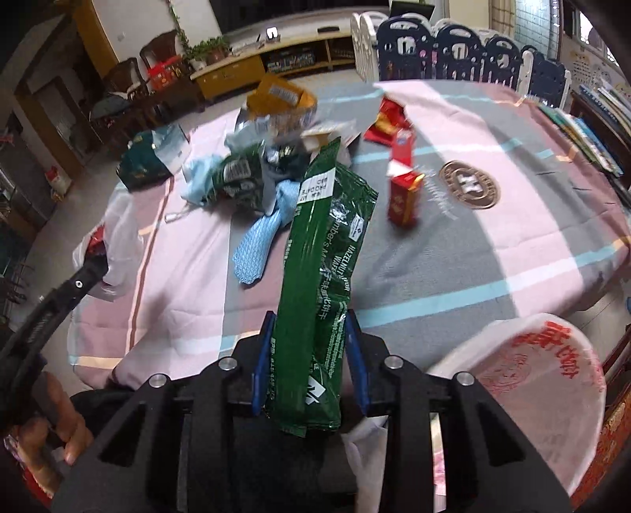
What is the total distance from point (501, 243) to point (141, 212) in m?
0.527

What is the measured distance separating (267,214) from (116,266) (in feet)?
0.513

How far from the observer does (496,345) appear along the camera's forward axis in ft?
0.481

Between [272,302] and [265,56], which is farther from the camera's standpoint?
[265,56]

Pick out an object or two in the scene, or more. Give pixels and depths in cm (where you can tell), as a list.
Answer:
- light blue cloth (260, 240): 23.5 cm
- red carton (404, 199): 20.0 cm
- long green wafer wrapper (321, 261)
- counter (513, 253): 18.9 cm
- yellow pouch (280, 96): 26.5 cm
- crumpled green packet (236, 177): 23.3 cm

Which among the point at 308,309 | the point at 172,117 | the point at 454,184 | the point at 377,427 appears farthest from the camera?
the point at 172,117

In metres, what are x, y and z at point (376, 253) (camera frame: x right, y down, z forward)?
(0.059, -0.003, 0.222)

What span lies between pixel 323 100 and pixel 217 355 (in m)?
0.472

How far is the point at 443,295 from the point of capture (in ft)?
0.616

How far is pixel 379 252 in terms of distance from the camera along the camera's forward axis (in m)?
0.221

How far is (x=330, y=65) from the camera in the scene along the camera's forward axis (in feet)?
5.606

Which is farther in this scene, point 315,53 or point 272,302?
point 315,53

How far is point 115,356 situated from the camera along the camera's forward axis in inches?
8.35

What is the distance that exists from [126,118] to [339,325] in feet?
9.244

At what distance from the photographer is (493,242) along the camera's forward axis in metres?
0.201

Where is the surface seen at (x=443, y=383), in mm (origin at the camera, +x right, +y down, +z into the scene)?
(46, 45, 68)

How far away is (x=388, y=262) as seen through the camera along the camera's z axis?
215mm

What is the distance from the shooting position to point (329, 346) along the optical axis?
10.4 cm
